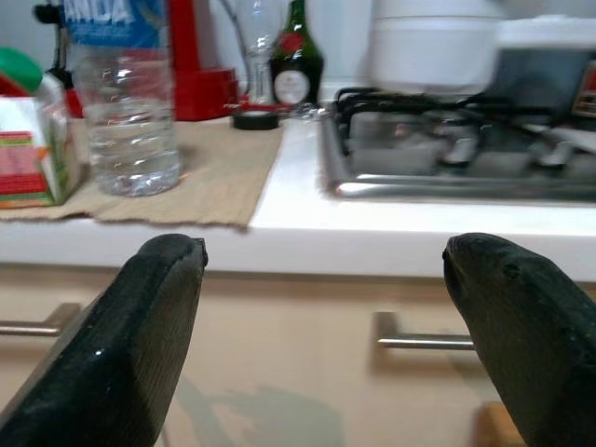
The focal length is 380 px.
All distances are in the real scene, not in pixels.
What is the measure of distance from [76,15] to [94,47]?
1.8cm

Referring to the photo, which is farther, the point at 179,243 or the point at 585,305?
the point at 179,243

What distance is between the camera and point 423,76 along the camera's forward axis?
53.0 cm

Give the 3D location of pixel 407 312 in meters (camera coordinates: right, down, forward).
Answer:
(0.083, 0.071, 0.280)

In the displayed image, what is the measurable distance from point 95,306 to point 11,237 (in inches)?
9.66

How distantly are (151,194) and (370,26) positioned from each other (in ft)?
1.93

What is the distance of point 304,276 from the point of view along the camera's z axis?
0.891ft

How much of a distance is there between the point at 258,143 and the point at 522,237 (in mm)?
294

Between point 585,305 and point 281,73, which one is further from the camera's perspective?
point 281,73

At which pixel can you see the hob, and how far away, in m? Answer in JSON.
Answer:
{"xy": [446, 155], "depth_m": 0.303}

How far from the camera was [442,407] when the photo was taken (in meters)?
0.32

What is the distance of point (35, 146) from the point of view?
24.2 cm

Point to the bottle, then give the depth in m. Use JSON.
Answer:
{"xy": [126, 111], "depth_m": 0.256}

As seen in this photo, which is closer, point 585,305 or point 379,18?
point 585,305

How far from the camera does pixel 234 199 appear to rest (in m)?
0.28

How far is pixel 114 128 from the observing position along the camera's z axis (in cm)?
26.1

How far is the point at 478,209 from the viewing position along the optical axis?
0.27 metres

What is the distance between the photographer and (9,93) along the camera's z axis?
0.24m

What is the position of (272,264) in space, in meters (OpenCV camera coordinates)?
(-0.017, 0.032, 0.254)
